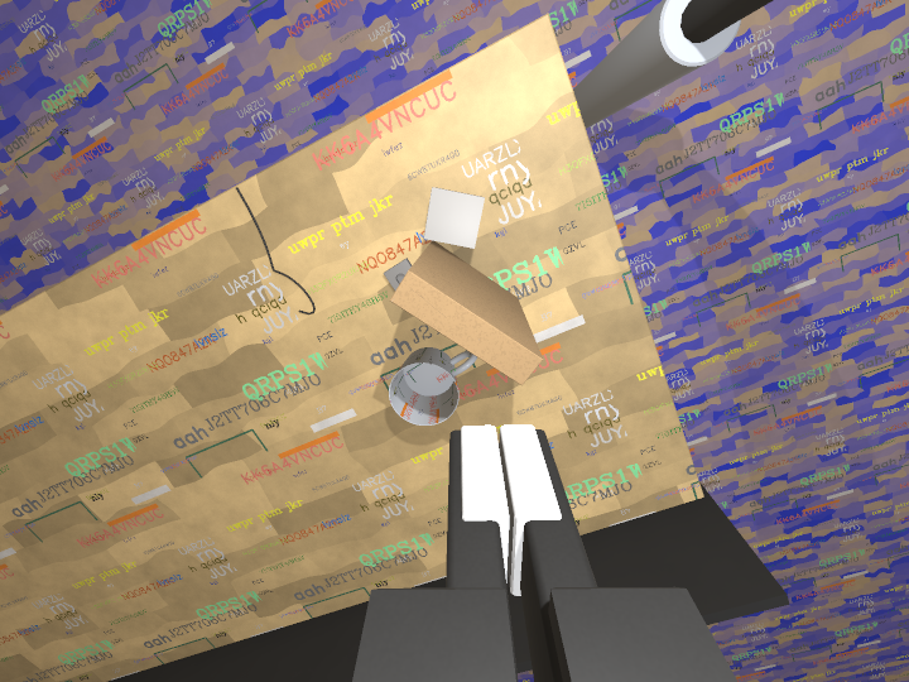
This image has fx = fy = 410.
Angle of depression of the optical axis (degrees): 70°
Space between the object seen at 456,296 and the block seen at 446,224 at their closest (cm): 0.5 cm
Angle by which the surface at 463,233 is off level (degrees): 0°
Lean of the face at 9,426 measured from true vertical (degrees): 90°
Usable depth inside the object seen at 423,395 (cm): 7.3 cm
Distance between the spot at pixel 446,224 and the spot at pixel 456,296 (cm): 17.5 cm
